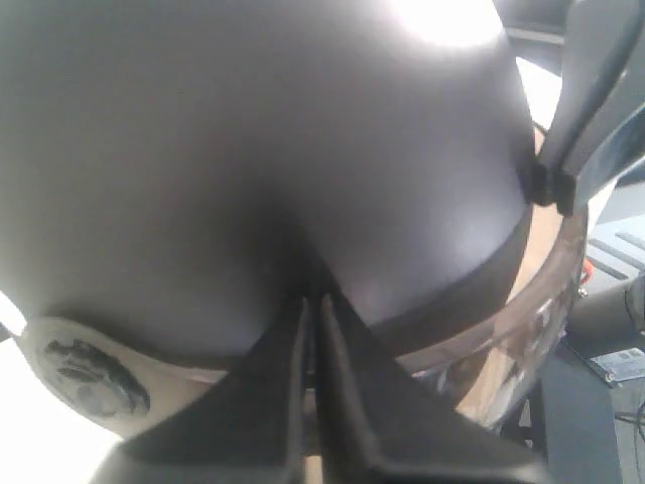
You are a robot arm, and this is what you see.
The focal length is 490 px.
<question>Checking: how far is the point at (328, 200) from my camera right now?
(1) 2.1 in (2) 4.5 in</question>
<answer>2</answer>
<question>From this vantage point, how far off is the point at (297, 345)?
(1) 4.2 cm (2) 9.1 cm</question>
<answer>2</answer>
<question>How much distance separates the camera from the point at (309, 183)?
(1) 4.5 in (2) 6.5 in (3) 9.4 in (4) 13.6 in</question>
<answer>1</answer>
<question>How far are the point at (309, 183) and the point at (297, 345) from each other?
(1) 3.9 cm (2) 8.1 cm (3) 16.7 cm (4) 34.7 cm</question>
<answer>1</answer>
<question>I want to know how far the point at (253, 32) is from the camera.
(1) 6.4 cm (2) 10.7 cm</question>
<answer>2</answer>
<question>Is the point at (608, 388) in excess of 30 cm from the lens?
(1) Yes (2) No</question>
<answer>1</answer>
